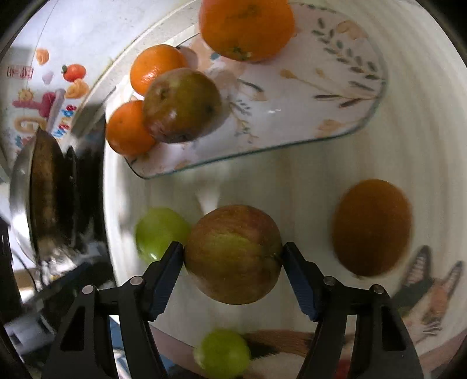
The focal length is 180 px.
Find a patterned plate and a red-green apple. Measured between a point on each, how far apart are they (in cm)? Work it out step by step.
Patterned plate: at (336, 96), depth ≈ 9.9 cm
Red-green apple: at (233, 254), depth ≈ 8.5 cm
Gap across the image ≈ 12.5 cm
Depth gap = 9.9 − 8.5 = 1.4 cm
Straight-line distance = √(gap across the image² + depth gap²) = √(12.5² + 1.4²) = 12.6 cm
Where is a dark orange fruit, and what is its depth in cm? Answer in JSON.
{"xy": [372, 227], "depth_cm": 6.5}
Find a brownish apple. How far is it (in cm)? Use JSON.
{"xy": [181, 105], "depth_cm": 10.1}
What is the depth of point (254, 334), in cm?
14.1
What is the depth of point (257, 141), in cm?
11.7
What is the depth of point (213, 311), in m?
0.162
